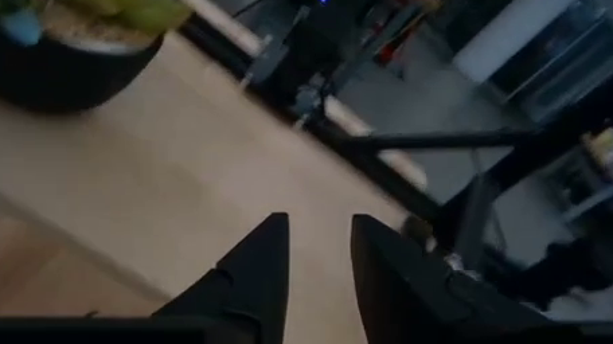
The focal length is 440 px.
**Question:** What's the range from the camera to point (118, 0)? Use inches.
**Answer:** The depth is 7 in.

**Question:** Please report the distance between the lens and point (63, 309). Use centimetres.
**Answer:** The camera is 31 cm from point (63, 309).

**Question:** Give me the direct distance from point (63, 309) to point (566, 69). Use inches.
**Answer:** Just about 208 in.

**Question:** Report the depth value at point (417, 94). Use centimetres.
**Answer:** The camera is 431 cm from point (417, 94).

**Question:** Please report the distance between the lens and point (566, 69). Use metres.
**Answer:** 4.58 m from the camera.

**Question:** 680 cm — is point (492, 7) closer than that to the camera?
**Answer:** Yes

